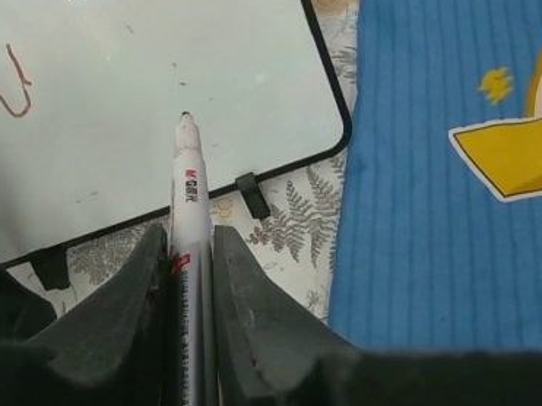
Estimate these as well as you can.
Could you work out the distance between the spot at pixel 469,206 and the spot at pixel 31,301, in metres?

My estimate is 0.272 m.

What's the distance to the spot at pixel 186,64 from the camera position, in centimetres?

About 39.0 cm from the camera.

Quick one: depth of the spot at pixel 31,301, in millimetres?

Roughly 362 mm.

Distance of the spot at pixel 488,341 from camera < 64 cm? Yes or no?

yes

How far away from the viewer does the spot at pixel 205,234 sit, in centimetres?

The camera is 14.1 cm from the spot at pixel 205,234.

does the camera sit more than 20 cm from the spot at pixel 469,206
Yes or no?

yes

